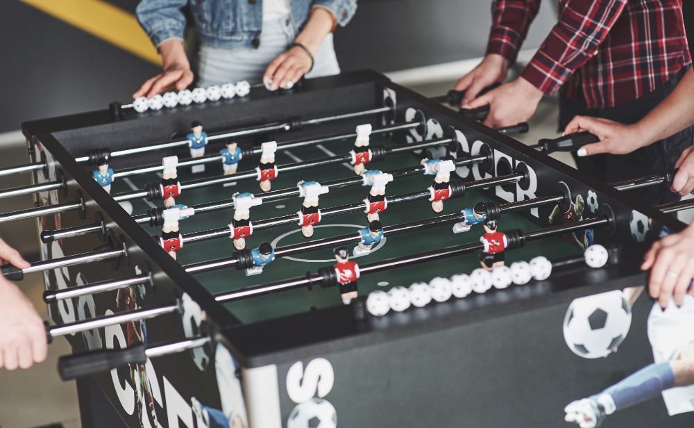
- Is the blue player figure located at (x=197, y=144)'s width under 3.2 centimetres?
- no
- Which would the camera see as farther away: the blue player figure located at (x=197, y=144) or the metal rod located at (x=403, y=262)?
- The blue player figure is deeper.
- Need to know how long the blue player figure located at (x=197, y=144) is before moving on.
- 11.5 centimetres or so.
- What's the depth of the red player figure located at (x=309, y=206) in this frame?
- It's roughly 210.6 centimetres from the lens.
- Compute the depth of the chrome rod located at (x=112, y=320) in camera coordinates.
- I'd say 172.9 centimetres.
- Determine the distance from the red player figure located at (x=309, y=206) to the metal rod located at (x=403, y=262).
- Straight line: 30.2 centimetres.
